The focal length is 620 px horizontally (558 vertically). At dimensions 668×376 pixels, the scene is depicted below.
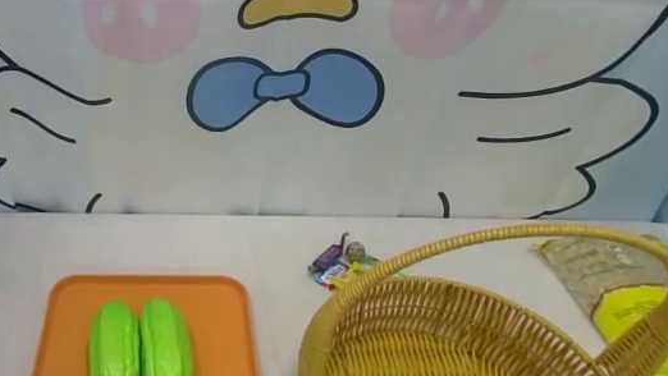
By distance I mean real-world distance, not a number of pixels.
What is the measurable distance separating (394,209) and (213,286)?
27.3 cm

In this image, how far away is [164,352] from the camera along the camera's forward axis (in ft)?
1.855

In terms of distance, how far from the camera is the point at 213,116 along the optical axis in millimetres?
687

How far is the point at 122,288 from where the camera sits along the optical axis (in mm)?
659

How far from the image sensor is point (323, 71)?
0.699 meters

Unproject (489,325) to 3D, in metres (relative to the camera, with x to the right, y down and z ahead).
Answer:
(0.141, 0.145, 0.674)

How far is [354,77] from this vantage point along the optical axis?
2.281 feet

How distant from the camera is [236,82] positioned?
670 mm

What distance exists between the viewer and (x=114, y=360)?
1.798 ft

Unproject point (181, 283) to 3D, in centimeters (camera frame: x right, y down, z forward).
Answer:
(-16.5, 11.9, 67.8)

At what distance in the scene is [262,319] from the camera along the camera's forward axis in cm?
68.1

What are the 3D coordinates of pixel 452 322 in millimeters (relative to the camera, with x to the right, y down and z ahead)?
(110, 146, 682)

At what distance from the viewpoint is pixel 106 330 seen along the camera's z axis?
1.874ft

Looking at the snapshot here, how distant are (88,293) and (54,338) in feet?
0.228
